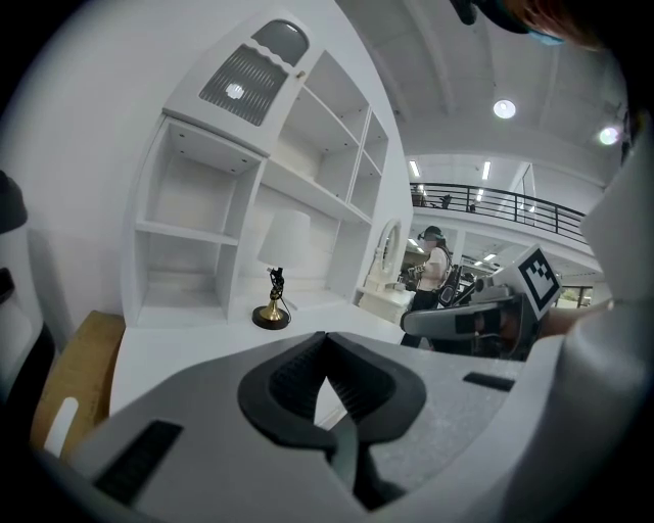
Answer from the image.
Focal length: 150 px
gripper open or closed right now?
open
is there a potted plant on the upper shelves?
no
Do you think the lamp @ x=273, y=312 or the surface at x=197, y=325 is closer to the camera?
The surface at x=197, y=325.
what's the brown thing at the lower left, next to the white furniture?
a cardboard box
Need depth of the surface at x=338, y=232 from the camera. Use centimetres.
101.8 centimetres.
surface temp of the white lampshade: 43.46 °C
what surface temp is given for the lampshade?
43.46 °C
